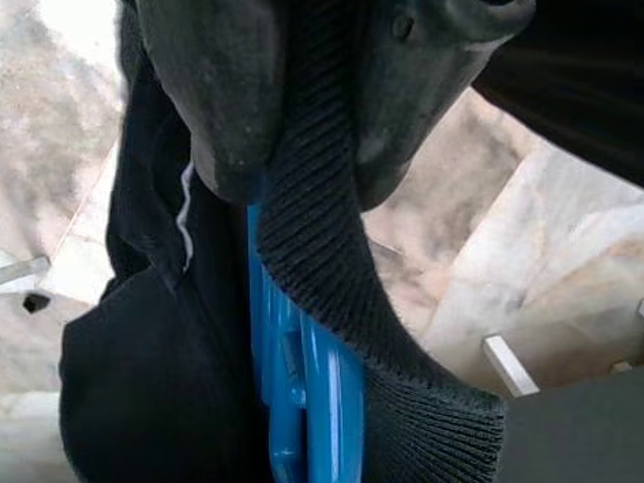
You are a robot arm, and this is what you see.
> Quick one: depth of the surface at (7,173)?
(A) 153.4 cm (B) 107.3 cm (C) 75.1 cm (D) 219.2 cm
(C)
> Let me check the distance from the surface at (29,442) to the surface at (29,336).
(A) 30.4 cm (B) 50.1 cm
(A)
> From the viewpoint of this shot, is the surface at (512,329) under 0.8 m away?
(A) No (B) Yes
(A)
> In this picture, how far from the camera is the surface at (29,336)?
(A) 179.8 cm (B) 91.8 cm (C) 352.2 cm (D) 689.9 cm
(B)
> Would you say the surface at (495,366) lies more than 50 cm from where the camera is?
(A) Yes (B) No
(A)
